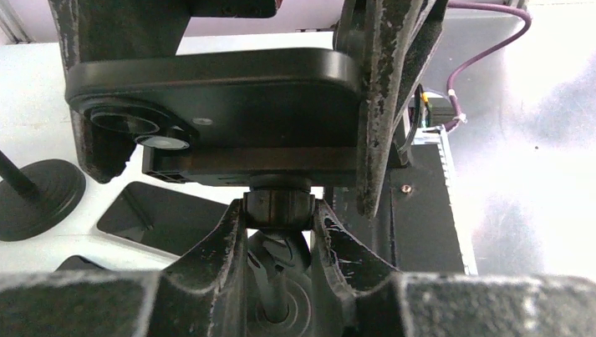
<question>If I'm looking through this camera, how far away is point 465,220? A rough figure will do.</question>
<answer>Maybe 35 cm.</answer>
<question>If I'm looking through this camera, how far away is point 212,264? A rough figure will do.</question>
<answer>Maybe 8 cm.</answer>
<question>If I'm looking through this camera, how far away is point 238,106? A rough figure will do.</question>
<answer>Maybe 9 cm.</answer>
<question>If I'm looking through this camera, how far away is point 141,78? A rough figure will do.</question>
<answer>Maybe 8 cm.</answer>
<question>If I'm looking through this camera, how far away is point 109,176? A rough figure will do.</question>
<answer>Maybe 11 cm.</answer>
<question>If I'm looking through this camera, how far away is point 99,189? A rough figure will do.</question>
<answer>Maybe 42 cm.</answer>
